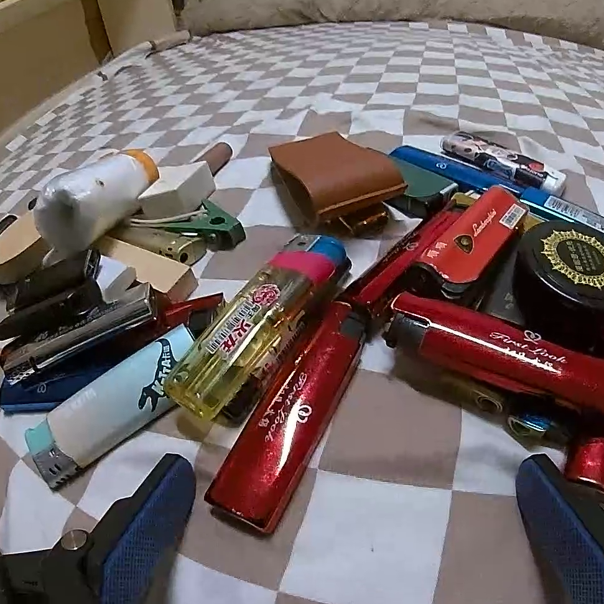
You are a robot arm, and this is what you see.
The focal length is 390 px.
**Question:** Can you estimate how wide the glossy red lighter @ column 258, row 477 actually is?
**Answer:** approx. 21 millimetres

